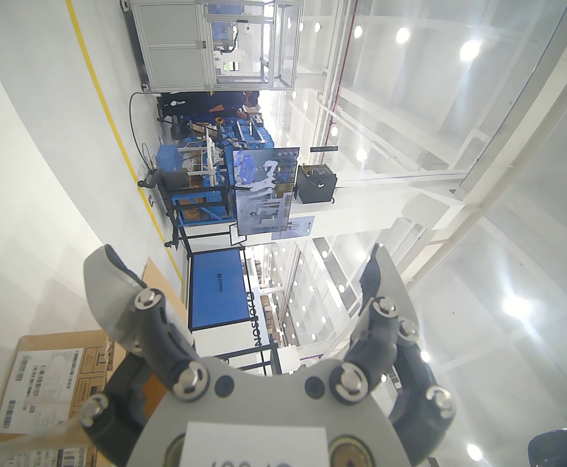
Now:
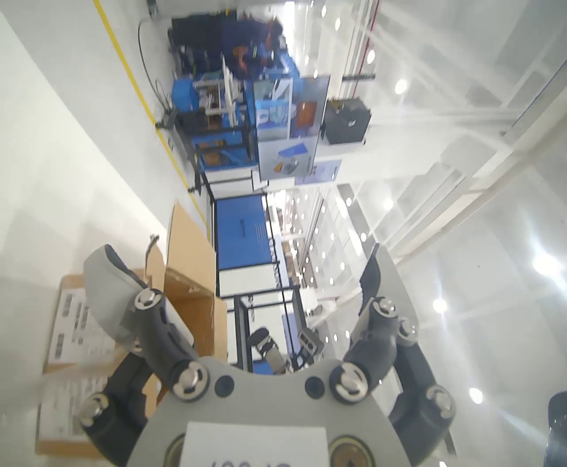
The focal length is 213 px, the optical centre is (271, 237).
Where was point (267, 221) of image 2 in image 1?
[245, 274]
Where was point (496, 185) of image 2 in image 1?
[455, 236]
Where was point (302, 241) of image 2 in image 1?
[281, 294]
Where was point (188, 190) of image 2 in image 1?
[165, 244]
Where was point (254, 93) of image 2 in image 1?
[233, 158]
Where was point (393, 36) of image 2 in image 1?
[351, 115]
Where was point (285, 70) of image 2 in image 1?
[262, 141]
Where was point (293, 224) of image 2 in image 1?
[271, 277]
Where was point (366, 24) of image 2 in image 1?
[330, 105]
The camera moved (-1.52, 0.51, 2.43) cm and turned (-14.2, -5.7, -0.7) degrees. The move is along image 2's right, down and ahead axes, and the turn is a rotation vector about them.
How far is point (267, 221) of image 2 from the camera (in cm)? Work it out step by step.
Same point in image 1: (245, 274)
Lens distortion: small
With the camera's turn undone = (245, 274) rotated by (14.2, 5.7, 0.7) degrees = (266, 221)
Parallax in x = 266 - 267 = -1 px, too small to triangulate
Depth by eye ~ 392.3 cm
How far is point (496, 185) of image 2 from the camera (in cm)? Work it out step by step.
Same point in image 1: (455, 236)
Lens distortion: too large to triangulate
Depth by eye ~ 488.5 cm
